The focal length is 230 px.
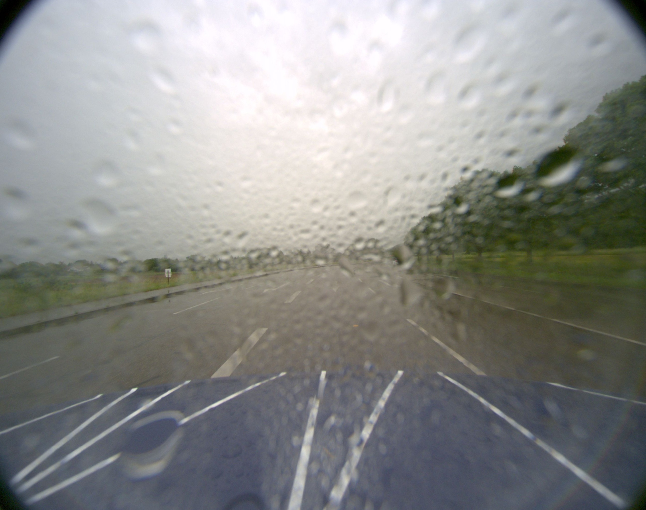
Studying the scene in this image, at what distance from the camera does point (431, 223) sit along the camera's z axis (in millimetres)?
48108

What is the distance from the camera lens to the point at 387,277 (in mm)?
18840

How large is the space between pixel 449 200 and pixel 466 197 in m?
3.61

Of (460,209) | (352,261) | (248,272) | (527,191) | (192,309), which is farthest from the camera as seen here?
(352,261)

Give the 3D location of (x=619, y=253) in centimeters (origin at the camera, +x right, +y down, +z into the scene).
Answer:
(4786, -59, 3681)

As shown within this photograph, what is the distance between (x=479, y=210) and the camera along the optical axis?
79.4ft

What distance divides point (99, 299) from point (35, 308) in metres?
1.78

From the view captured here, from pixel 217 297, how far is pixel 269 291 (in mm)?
2518

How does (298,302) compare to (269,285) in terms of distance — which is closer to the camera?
(298,302)

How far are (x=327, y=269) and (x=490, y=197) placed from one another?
2050 cm

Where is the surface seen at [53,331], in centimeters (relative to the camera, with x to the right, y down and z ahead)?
(-780, 212, 655)

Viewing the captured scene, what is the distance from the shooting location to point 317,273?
80.5ft

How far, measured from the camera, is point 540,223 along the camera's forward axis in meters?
23.3

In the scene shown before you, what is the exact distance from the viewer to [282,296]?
409 inches

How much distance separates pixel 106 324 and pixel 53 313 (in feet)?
12.2

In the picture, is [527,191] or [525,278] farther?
[527,191]

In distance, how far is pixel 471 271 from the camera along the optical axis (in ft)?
63.7

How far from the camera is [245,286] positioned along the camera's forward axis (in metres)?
15.4

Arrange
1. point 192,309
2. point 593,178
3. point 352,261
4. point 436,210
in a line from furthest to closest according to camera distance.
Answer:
1. point 352,261
2. point 436,210
3. point 593,178
4. point 192,309

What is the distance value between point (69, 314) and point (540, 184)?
3144 centimetres

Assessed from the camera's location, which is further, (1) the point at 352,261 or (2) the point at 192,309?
(1) the point at 352,261

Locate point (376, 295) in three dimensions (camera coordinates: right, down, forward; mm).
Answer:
(2316, 1665, 9966)

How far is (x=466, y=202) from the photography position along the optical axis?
2969 centimetres
